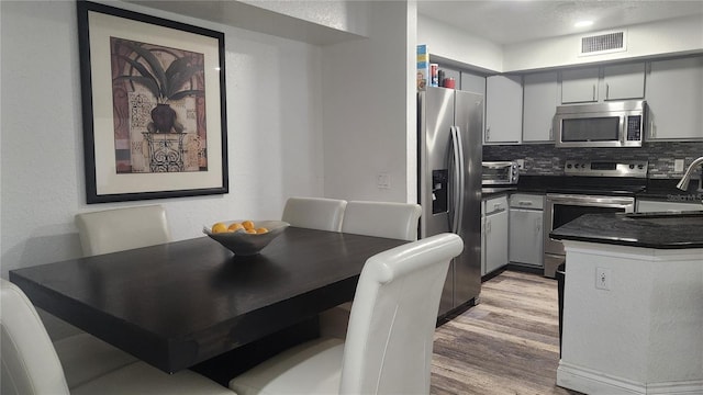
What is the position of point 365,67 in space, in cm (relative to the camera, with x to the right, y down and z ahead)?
(10, -93, 344)

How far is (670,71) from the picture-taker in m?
4.35

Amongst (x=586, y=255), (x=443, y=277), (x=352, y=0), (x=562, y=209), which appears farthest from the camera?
(x=562, y=209)

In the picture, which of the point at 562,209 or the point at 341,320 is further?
the point at 562,209

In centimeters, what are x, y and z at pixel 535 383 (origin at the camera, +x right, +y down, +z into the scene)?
(100, 101, 262)

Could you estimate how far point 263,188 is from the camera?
3.29 m

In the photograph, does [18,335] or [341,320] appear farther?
[341,320]

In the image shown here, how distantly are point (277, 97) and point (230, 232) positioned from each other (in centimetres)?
164

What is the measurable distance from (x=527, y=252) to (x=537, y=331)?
67.3 inches

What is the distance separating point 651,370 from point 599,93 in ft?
10.5

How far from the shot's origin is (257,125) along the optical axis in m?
3.22

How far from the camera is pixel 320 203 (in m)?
2.83

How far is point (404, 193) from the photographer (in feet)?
10.9

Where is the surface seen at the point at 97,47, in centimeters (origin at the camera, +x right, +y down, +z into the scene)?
(-125, -74, 237)

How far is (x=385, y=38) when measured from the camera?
10.9 feet

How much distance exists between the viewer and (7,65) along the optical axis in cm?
209

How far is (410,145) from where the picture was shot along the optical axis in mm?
3324

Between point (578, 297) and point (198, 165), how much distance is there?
2.22 meters

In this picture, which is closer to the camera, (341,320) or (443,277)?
(443,277)

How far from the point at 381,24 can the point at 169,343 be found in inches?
109

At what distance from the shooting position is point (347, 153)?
3.58 m

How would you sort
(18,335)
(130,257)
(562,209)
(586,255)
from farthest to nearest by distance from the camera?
(562,209)
(586,255)
(130,257)
(18,335)

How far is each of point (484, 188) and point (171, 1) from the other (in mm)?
3439
